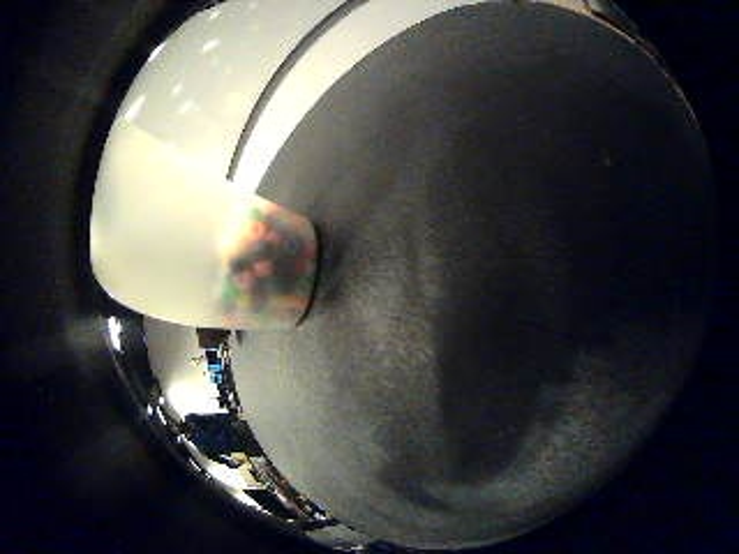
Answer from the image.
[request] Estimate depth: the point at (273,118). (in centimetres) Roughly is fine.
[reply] around 42 cm
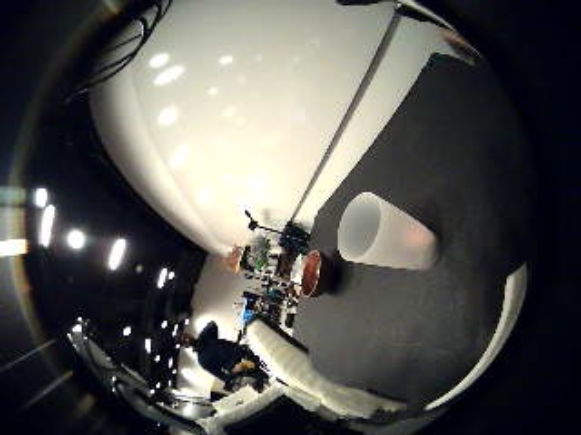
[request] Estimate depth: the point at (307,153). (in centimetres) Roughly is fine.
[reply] around 67 cm
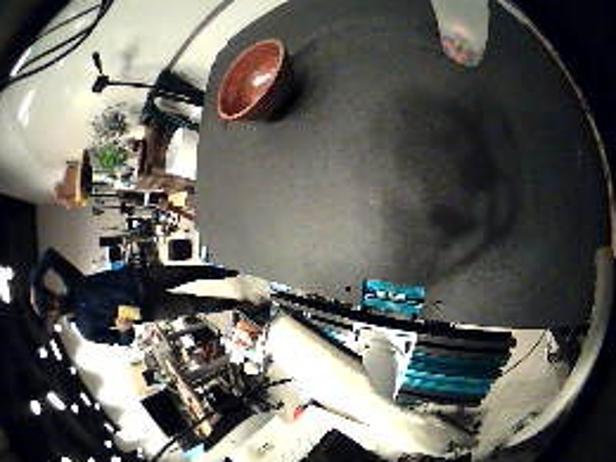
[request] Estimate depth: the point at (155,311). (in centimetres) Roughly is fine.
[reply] around 78 cm
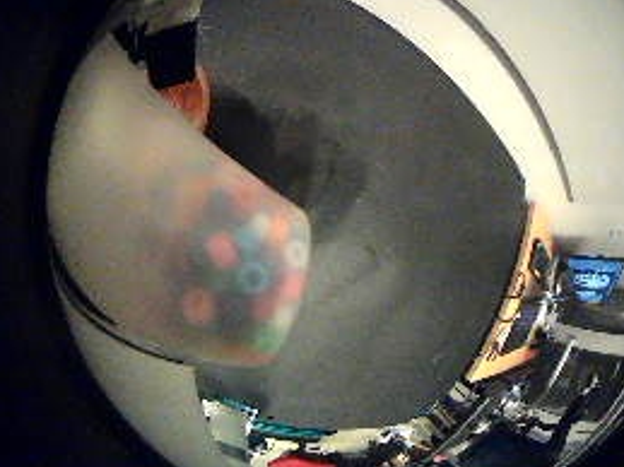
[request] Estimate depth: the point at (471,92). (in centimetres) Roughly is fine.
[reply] around 27 cm
